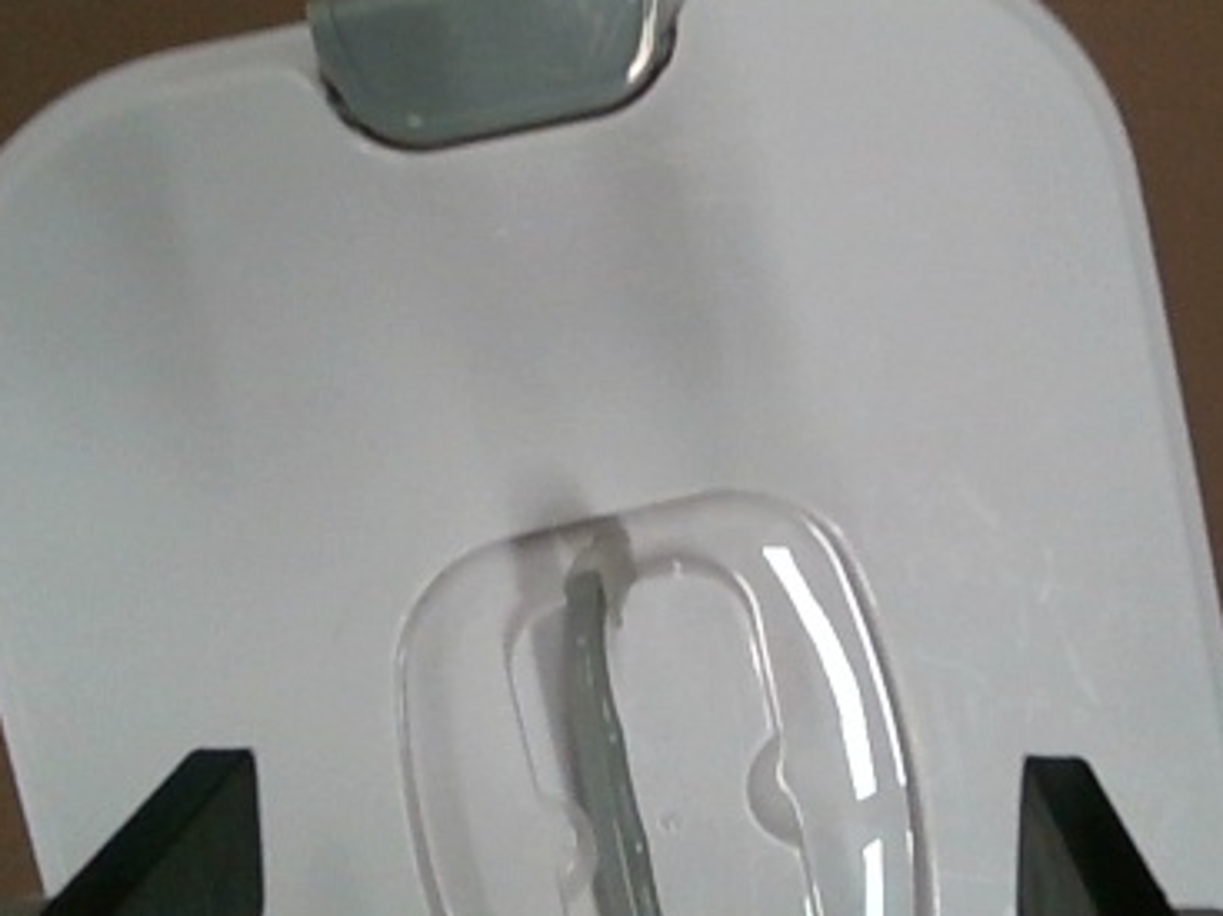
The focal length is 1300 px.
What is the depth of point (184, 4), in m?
0.37
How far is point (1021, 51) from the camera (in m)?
0.24
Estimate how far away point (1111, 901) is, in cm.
11.8
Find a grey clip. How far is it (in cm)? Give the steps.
Position in the image: (551, 38)
Edges: (325, 81), (665, 16)
Size in pixels = √((665 − 325)² + (81 − 16)²) = 346 px
Physical size ≈ 6.1 cm
Depth = focal length × physical size ÷ size in pixels = 1300 × 6.1 ÷ 346 = 22.9 cm
